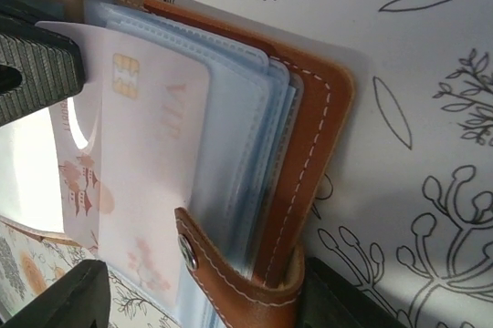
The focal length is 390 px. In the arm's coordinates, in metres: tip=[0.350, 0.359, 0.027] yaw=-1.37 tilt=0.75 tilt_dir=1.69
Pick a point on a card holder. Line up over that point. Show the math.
Card holder: at (253, 301)
Spot straight below the gripper: (205, 279)
Gap right in the picture ≈ 0.015 m
Gap up in the picture ≈ 0.005 m (as if seen from straight overhead; perspective puts the point's pixel below the landing spot)
Picture right, in the arm's axes = (cos(yaw), sin(yaw)) = (cos(-1.37), sin(-1.37)) = (0.199, -0.980)
Picture up, in the arm's axes = (-sin(yaw), cos(yaw)) = (0.980, 0.199)
Move = gap right × picture right + gap up × picture up = 0.015 × (0.199, -0.980) + 0.005 × (0.980, 0.199) = (0.008, -0.014) m
Goal = tip + move = (0.350, 0.359) + (0.008, -0.014) = (0.358, 0.345) m
Length of the move = √(0.008² + (-0.014)²) = 0.016 m
Lined up already (within 0.02 m)? 0.016 < 0.02, so yes
